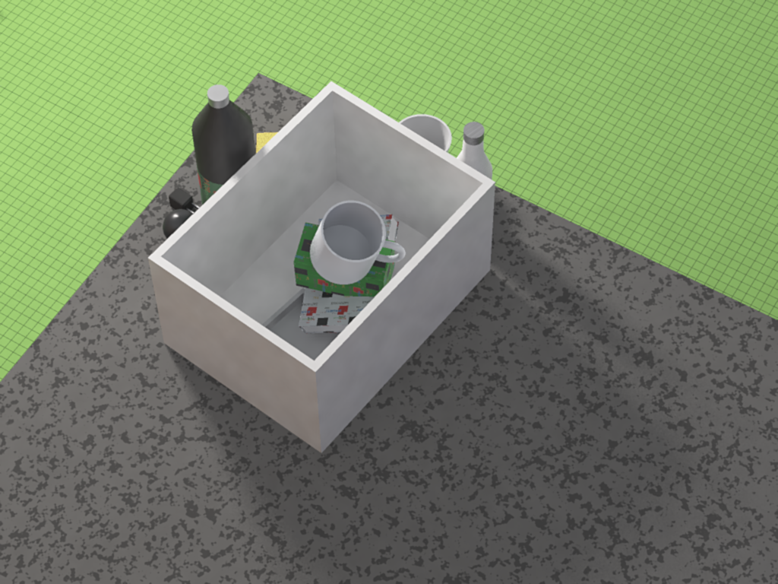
Prompt: What distance is there between the mug at (350, 242) and the plug at (181, 200)? Measure in m. No need to be exact.
Response: I get 0.3 meters.

Prompt: Tell me the distance from the camera to the mug at (350, 242). Measure in m. No need to be exact.
Response: I'd say 2.9 meters.

Prompt: What depth does the camera see the plug at (181, 200) at? Measure in m. No need to be exact.
Response: Depth: 3.1 meters.

Prompt: I want to know how far the surface at (430, 195) is from the camera. Measure in m. No need to be exact.
Response: I'd estimate 3.0 meters.

Prompt: Report the point-to-point distance between the surface at (295, 376) and the surface at (270, 269). Measure in m. No need to be exact.
Response: The distance is about 0.3 meters.

